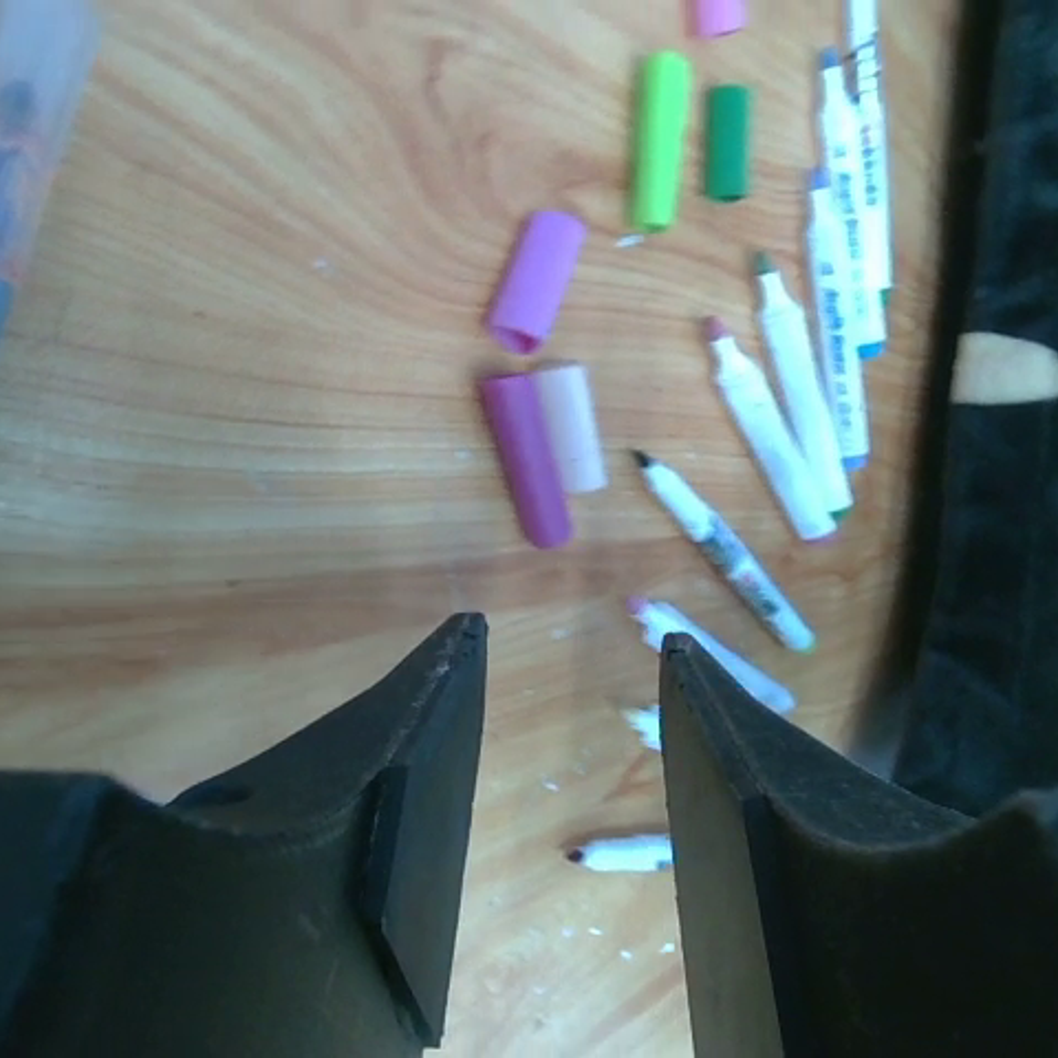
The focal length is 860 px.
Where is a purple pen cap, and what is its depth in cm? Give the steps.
Position in the image: (547, 247)
Edge pixels: (510, 348), (562, 212)
Span in the image = √((562 - 510)² + (348 - 212)²) = 146 px
Physical span ≈ 3.2 cm
Depth = focal length · physical span / span in the image = 860 · 3.2 / 146 = 18.8 cm
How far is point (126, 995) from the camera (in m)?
0.039
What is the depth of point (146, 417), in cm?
13.3
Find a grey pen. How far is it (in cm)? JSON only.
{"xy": [27, 56], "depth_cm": 10.8}
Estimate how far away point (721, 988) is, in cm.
8.1
